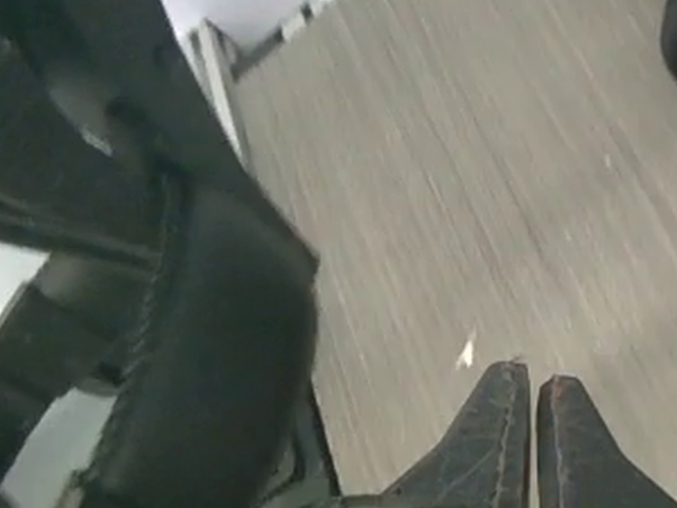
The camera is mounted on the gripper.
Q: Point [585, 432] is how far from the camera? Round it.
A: 4 in.
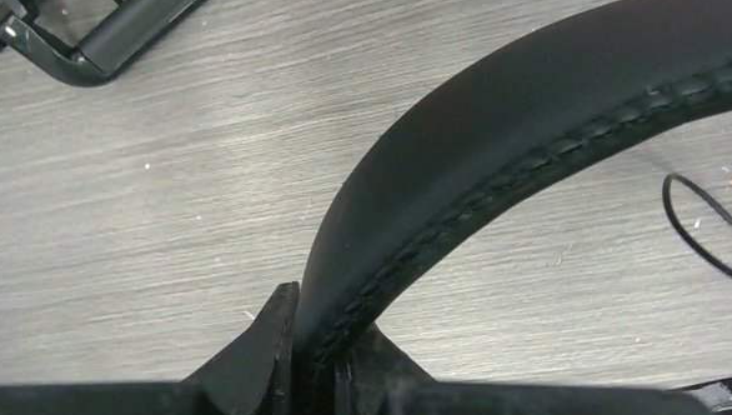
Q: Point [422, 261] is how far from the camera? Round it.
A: 3 in.
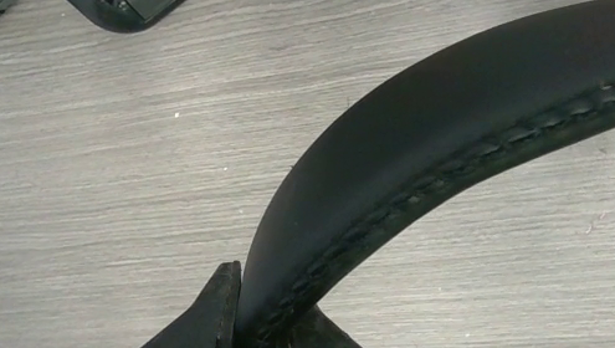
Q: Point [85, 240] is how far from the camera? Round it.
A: 15 in.
